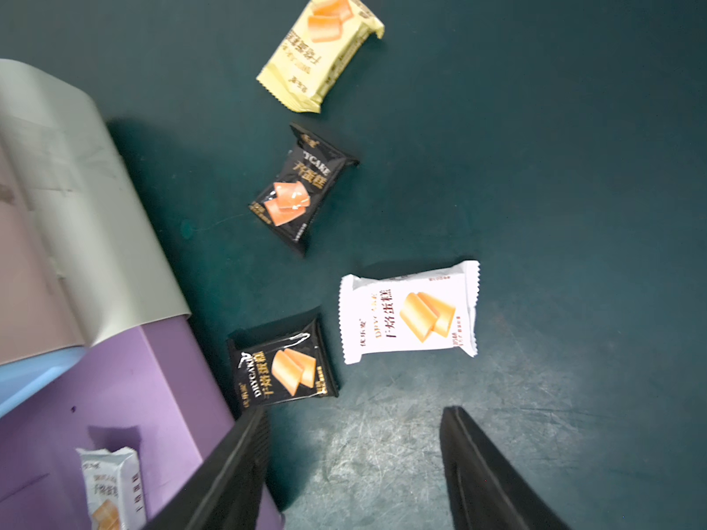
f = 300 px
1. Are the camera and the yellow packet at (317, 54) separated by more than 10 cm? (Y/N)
Y.
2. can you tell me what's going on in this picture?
an open black gripper is over a dark green surface with four wrapped cake snacks in yellow, black and white packets, next to a purple open container with another white packet inside.
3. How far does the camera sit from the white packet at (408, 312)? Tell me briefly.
Close to 19.3 cm.
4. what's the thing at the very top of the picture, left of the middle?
a yellow wrapped snack packet
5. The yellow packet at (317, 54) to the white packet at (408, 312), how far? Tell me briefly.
Best guess: 17.1 cm.
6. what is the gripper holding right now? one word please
nothing
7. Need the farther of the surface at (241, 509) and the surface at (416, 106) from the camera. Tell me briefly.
It would be the surface at (416, 106).
